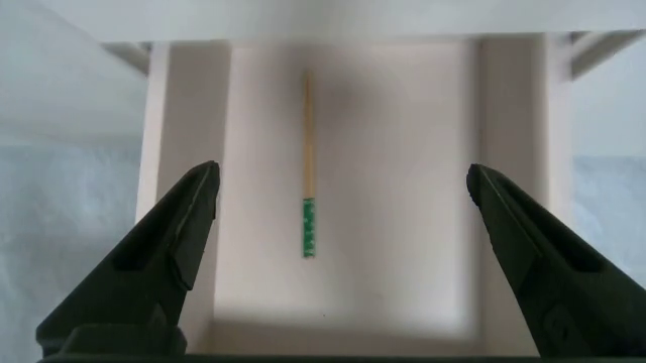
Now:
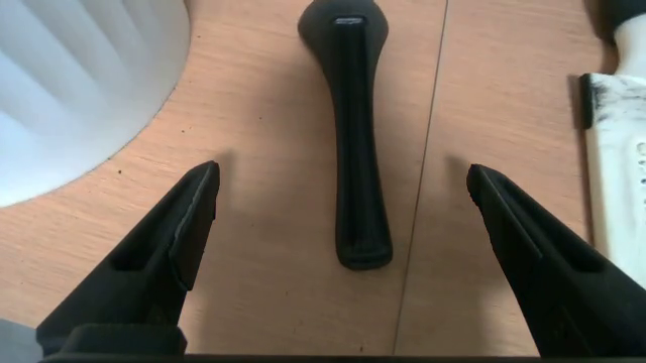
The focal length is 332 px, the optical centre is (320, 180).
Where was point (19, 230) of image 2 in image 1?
out of view
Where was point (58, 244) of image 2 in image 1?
out of view
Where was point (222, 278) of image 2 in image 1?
out of view
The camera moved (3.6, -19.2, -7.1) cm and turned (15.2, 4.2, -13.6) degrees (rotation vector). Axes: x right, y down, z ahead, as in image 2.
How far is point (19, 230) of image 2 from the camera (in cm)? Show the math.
Same point in image 1: out of view, so can't triangulate
Depth ≈ 16.3 cm
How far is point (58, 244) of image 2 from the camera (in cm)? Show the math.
Same point in image 1: out of view, so can't triangulate
Depth ≈ 16.0 cm
